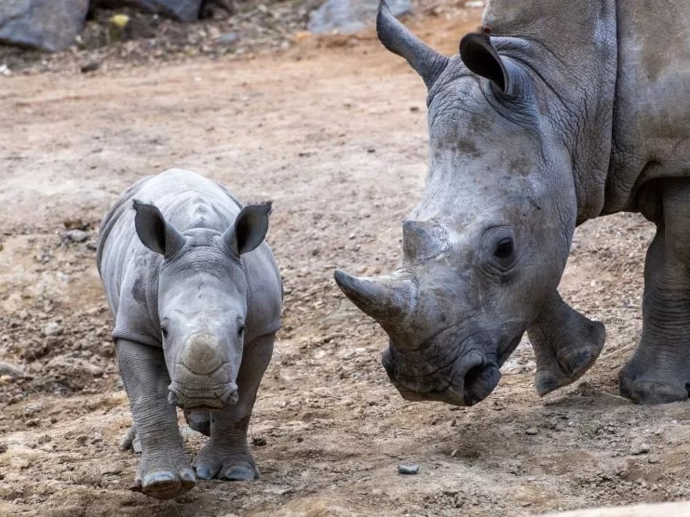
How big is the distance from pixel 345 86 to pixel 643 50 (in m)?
17.3

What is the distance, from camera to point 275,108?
27624 mm

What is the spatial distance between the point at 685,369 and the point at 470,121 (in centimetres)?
224

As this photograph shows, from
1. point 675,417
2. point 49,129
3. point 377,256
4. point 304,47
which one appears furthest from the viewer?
point 304,47

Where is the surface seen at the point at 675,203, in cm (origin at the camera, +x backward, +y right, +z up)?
(-1253, 158, 26)

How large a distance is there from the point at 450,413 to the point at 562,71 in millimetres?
2282

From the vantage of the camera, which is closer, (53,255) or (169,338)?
(169,338)

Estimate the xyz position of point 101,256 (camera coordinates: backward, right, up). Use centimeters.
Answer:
(-1428, -132, 1)

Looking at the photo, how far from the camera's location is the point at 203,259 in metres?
10.9

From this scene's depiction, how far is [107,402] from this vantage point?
15.4m

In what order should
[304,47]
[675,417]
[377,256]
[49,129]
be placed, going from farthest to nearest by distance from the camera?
1. [304,47]
2. [49,129]
3. [377,256]
4. [675,417]

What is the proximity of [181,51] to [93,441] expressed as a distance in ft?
68.2

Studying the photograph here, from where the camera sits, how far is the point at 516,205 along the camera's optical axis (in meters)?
11.4

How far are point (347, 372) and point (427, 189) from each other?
405cm

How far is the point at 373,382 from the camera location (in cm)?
1517

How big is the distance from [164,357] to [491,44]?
196 centimetres

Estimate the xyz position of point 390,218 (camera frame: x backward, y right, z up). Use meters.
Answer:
(-19.92, 0.35, 0.30)

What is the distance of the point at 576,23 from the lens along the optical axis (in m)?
12.3

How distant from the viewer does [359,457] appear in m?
12.4

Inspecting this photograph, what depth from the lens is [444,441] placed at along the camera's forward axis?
1283 centimetres

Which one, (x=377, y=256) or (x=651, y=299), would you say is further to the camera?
(x=377, y=256)

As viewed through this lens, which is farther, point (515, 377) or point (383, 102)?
point (383, 102)

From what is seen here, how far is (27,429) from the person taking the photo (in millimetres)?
14459
